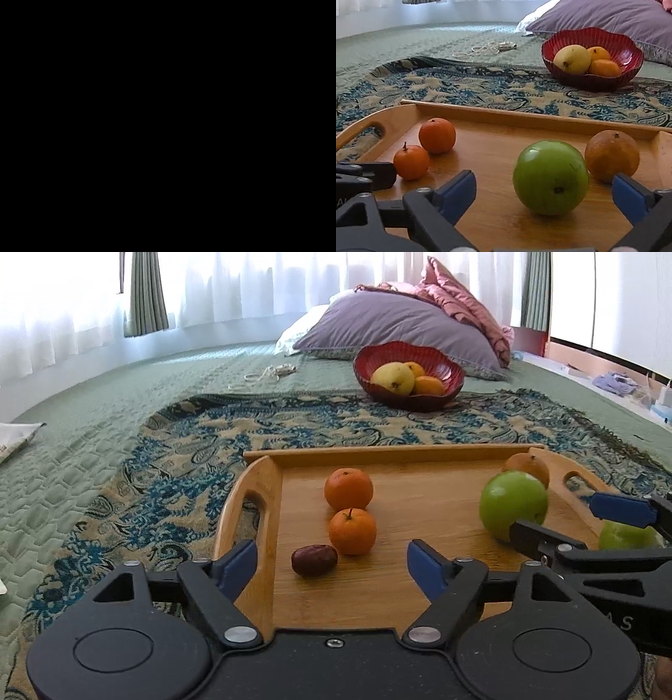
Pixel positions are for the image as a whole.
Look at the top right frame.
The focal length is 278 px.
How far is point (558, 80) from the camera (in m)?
0.545
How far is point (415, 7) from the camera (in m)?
1.695
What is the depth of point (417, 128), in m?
0.323
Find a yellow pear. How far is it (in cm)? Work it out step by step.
Location: (572, 58)
Edges: (558, 51), (589, 66)
Span in the image = √((589 - 558)² + (66 - 51)²) = 34 px
Actual span ≈ 6.9 cm
Depth = focal length × actual span / span in the image = 278 × 6.9 / 34 = 56.4 cm
